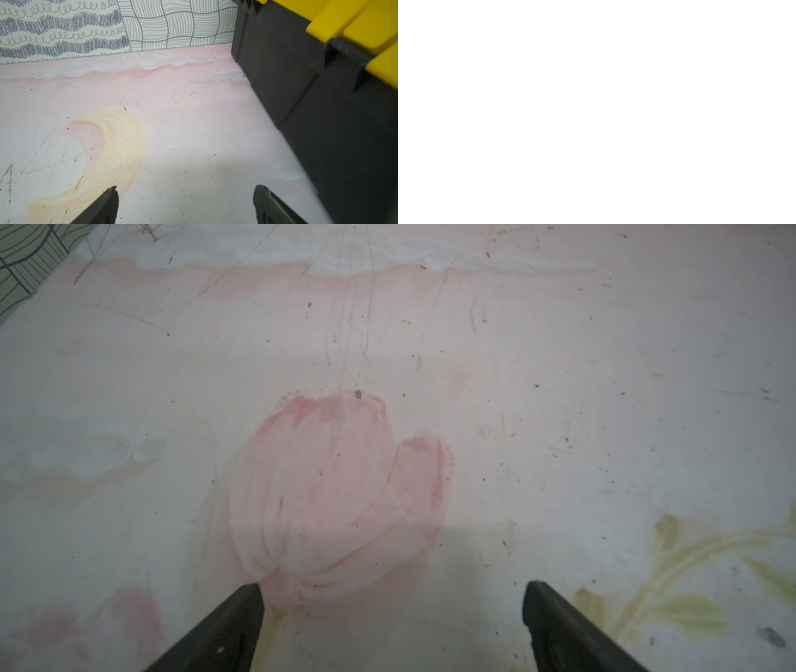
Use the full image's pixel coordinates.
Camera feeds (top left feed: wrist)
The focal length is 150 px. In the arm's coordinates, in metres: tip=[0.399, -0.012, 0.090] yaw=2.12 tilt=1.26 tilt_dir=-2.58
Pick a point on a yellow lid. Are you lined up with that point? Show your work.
Yellow lid: at (337, 17)
Where the gripper would land if lowered vertically: (187, 223)
Error right in the image ~ 0.105 m
Error up in the image ~ 0.082 m
Image right, in the arm's axes = (cos(yaw), sin(yaw)) = (cos(2.12), sin(2.12)) = (-0.522, 0.853)
Image up, in the arm's axes = (-sin(yaw), cos(yaw)) = (-0.853, -0.522)
Move = error right * image right + error up * image up = 0.105 * (-0.522, 0.853) + 0.082 * (-0.853, -0.522) = (-0.125, 0.047) m
Goal = tip + move = (0.399, -0.012) + (-0.125, 0.047) = (0.274, 0.035) m
Distance to move = sqrt((-0.125)**2 + 0.047**2) = 0.134 m
Lined up (within 0.02 m)? 0.134 >= 0.02, so no
